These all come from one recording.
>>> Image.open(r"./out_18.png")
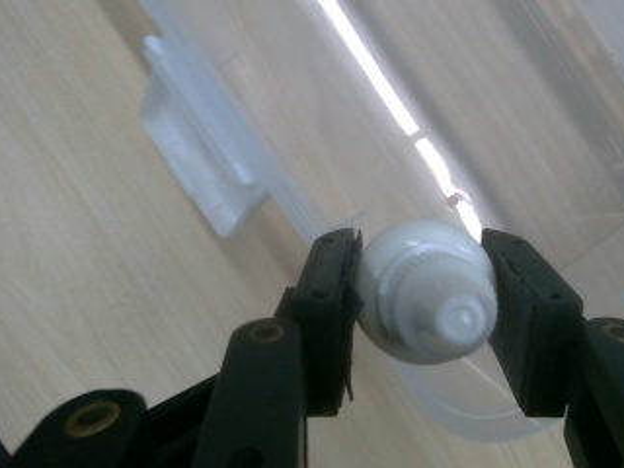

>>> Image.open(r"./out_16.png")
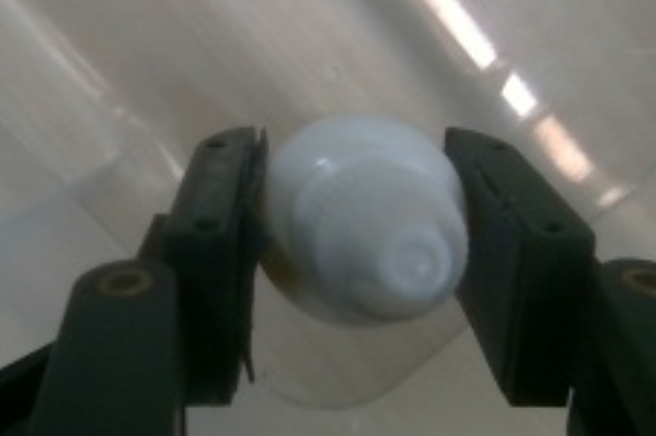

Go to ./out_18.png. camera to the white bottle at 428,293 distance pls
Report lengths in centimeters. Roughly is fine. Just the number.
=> 8
